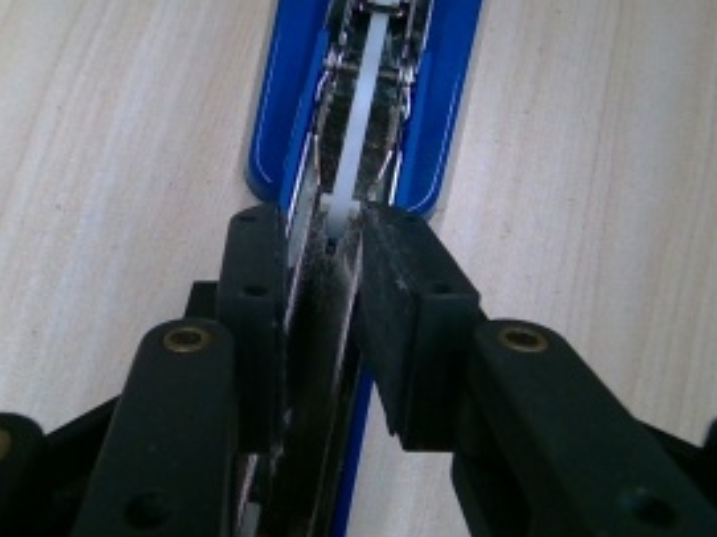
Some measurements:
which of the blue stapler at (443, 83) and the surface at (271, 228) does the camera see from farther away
the blue stapler at (443, 83)
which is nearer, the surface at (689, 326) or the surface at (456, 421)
the surface at (456, 421)
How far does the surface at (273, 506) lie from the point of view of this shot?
0.096 m
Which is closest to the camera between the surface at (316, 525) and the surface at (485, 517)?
the surface at (485, 517)
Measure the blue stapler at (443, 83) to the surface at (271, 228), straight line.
0.078 m
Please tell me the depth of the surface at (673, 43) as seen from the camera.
0.177 m
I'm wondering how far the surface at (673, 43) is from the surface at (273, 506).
0.169 m
